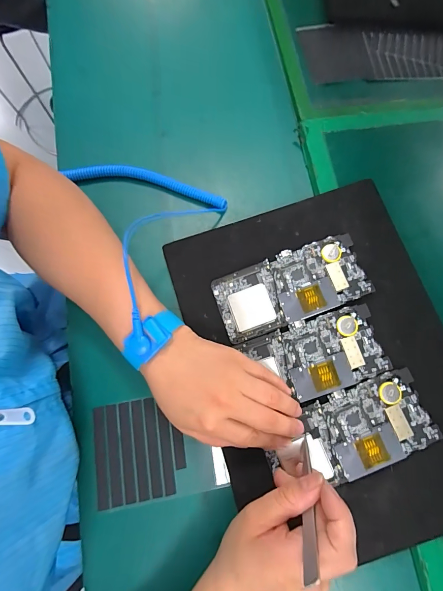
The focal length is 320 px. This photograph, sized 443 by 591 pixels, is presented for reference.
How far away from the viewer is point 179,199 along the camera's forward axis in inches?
15.42

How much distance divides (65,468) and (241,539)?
0.475 ft

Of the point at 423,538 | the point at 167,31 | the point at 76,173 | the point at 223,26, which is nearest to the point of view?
the point at 423,538

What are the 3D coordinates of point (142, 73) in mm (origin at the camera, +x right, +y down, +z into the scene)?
(-147, -439, 668)

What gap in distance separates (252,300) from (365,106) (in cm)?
28.4

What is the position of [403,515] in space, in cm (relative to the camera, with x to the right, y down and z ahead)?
(16.6, 19.9, 26.1)

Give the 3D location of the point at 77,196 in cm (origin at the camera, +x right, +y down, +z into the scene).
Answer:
(-13.3, -9.3, 32.5)

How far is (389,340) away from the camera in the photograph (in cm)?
30.8

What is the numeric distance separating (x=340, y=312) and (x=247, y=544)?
20.9cm

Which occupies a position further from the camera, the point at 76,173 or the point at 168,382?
the point at 76,173

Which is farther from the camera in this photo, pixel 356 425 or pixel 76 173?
pixel 76 173

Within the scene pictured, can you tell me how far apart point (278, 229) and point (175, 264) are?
0.12 m

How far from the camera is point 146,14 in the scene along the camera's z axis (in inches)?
22.92

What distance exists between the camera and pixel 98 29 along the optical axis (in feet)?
2.14

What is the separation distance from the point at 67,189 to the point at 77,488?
0.28 metres

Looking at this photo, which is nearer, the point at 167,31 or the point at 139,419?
the point at 139,419

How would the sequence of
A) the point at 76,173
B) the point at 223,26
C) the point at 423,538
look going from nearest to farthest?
the point at 423,538, the point at 76,173, the point at 223,26

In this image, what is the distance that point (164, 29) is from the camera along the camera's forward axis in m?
0.58

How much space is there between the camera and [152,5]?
1.841 feet

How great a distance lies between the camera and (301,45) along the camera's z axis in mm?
438

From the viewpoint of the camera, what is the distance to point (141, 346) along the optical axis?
0.28 meters

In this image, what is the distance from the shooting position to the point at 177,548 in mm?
278

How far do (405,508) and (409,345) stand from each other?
0.485 ft
